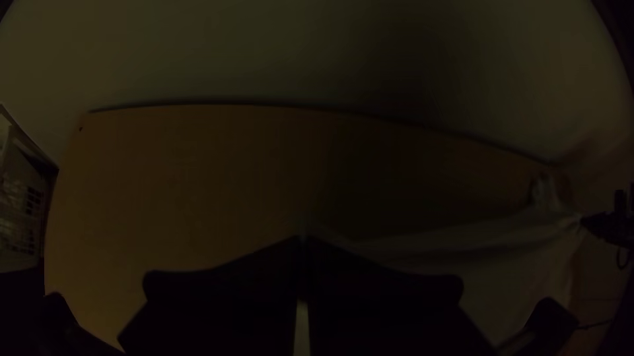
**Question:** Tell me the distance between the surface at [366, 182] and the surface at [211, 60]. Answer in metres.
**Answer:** about 0.186 metres

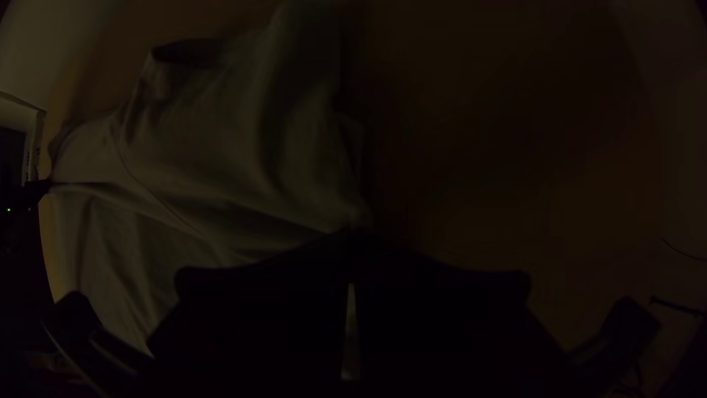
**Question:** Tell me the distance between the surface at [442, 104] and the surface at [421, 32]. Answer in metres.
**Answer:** about 0.054 metres

